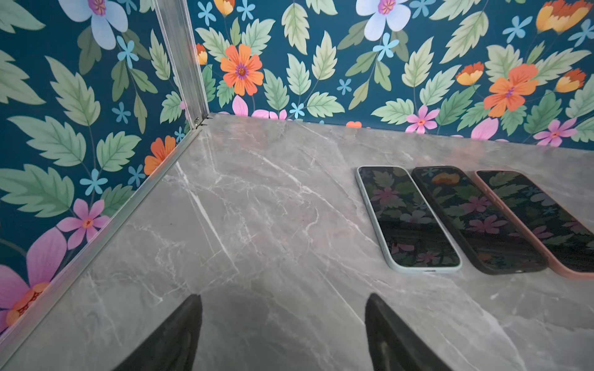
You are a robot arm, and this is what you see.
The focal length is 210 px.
Need depth of the point at (347, 249) from the camera. -> 22.5 cm
How far from the camera would you say the point at (518, 262) is? -> 21.0 cm
Who is nearer to the camera, the point at (489, 337) or the point at (170, 92)? -> the point at (489, 337)
Quick check: how far is the point at (170, 92) from the point at (255, 40)? -> 19.0 cm
Please tell me the depth of the point at (255, 40) as seen from the camera. -> 37.6 cm
distance the point at (208, 278) and the point at (489, 337) -> 25.0 cm
